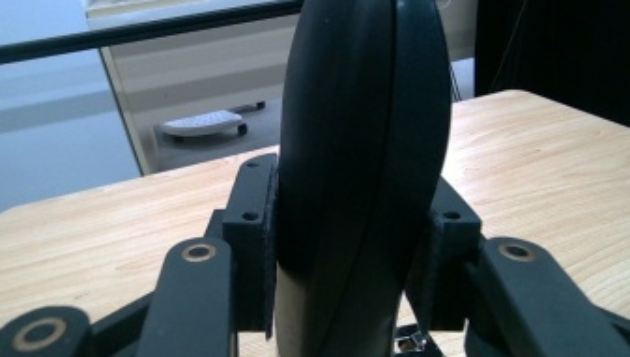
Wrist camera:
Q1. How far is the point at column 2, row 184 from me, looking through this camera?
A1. 1311mm

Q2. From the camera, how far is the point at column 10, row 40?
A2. 1119mm

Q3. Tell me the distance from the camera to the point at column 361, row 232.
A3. 77mm

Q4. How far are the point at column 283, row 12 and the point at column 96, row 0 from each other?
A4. 793mm

